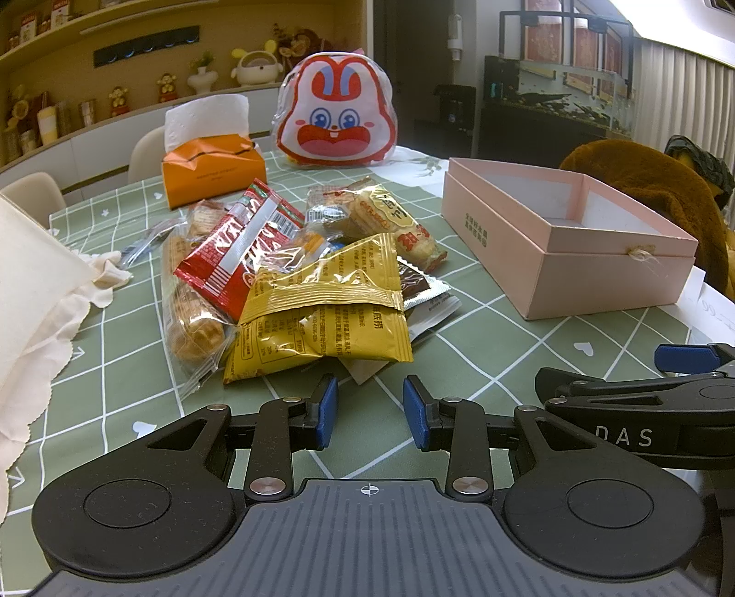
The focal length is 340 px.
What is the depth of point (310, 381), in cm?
17.7
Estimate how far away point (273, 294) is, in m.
0.175
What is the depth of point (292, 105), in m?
0.507
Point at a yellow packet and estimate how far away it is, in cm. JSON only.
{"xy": [333, 307], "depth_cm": 17.0}
